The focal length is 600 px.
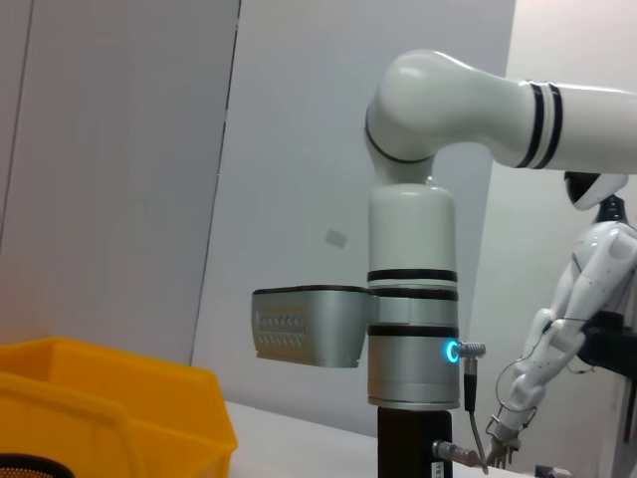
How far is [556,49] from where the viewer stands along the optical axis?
96.10 inches

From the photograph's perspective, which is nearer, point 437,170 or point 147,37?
point 147,37

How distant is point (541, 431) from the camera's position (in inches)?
94.70

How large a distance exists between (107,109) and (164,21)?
0.153 meters

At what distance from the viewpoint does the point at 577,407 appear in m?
2.367

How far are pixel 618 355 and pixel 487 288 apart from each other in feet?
2.336

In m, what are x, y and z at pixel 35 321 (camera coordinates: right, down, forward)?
(-0.271, 0.078, 0.601)

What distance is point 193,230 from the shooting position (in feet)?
2.903

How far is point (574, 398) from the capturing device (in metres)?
2.374

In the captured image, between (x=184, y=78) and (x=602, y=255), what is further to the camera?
(x=602, y=255)

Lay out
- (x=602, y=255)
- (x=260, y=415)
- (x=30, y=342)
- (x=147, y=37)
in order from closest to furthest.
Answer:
(x=30, y=342)
(x=147, y=37)
(x=260, y=415)
(x=602, y=255)

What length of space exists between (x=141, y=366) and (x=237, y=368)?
343mm

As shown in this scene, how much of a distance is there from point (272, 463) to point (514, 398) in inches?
57.54

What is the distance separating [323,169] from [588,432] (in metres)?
1.976

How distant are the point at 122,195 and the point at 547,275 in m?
2.129

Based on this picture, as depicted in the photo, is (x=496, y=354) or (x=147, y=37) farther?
(x=496, y=354)

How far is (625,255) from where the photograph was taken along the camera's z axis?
178.9cm

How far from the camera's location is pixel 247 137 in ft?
3.016

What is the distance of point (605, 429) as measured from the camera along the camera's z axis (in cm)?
194.1

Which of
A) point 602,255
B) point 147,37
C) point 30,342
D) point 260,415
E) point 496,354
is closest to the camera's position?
point 30,342

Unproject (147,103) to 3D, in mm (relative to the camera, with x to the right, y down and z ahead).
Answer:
(-197, -167, 732)

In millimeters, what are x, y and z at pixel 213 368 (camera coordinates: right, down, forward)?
(-150, 194, 925)

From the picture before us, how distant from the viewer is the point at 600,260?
183.5 cm
